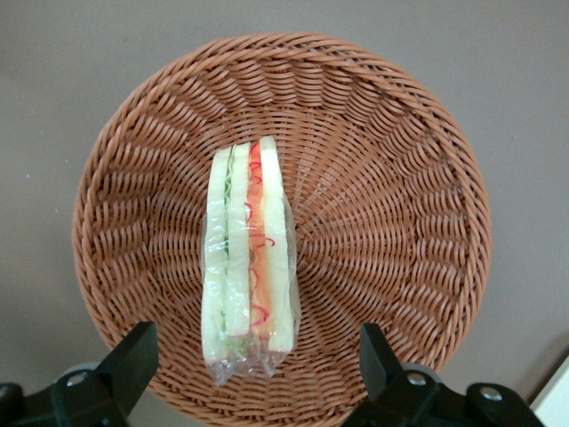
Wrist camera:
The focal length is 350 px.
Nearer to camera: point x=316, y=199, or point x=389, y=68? point x=389, y=68
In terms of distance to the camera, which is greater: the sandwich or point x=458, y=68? point x=458, y=68
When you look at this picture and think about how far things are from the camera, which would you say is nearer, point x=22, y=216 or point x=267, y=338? point x=267, y=338
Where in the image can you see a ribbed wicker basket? x=400, y=205
